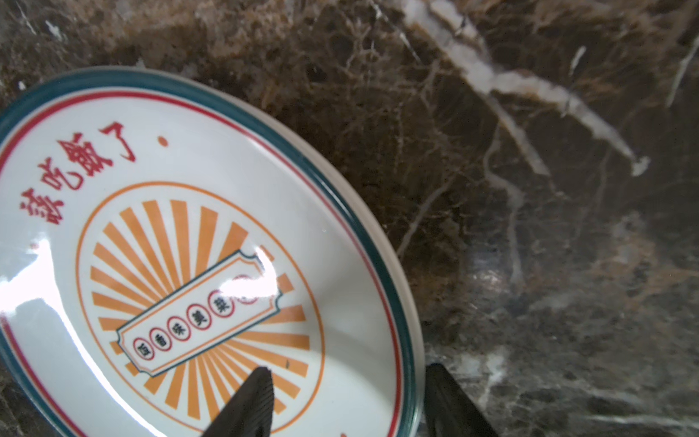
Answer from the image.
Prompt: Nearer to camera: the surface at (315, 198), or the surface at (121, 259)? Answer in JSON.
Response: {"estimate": "surface at (315, 198)"}

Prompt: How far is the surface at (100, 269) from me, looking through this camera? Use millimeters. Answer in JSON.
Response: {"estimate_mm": 120}

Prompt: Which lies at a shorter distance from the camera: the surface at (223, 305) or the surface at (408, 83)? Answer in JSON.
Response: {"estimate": "surface at (408, 83)"}

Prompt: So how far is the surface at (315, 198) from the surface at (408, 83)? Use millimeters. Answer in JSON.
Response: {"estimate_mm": 44}

